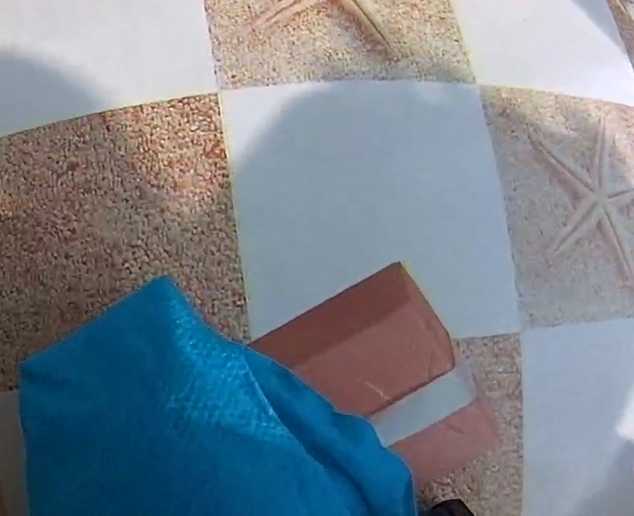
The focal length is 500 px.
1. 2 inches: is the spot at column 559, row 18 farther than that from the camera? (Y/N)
Y
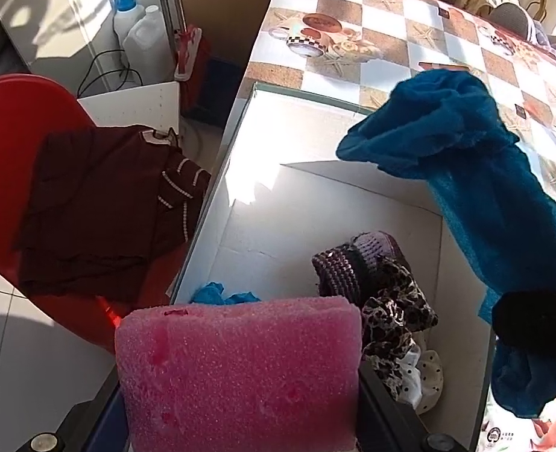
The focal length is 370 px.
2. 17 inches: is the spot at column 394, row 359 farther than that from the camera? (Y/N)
N
